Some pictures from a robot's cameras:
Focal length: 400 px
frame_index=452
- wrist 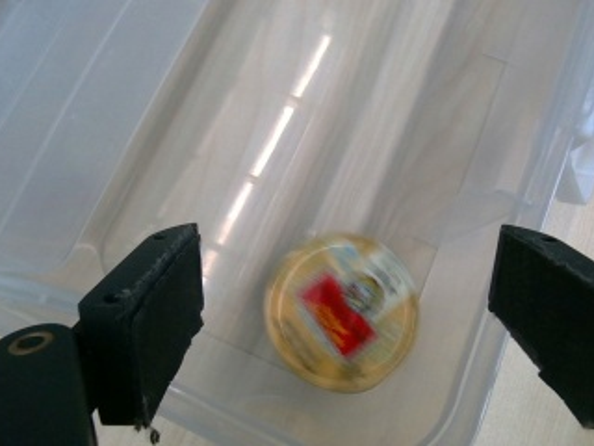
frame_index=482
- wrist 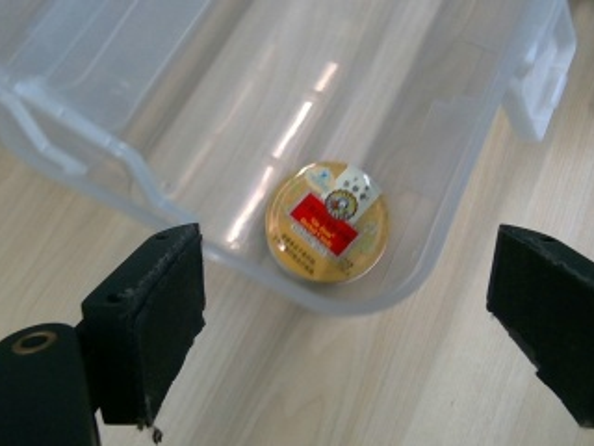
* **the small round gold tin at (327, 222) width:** 6.8 cm.
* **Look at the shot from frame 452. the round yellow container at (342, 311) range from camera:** 18.9 cm.
